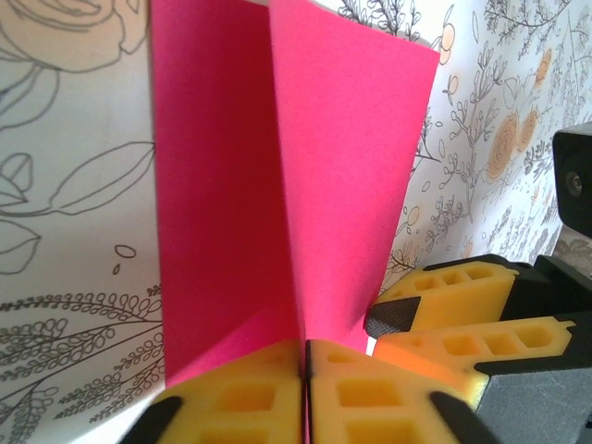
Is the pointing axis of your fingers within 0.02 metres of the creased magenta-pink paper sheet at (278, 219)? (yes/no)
no
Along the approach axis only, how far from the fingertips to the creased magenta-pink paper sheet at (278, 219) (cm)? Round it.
2 centimetres
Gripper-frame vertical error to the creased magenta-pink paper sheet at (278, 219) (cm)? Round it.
3 centimetres up
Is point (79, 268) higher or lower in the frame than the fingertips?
higher
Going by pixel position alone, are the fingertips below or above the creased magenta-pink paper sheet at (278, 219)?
below
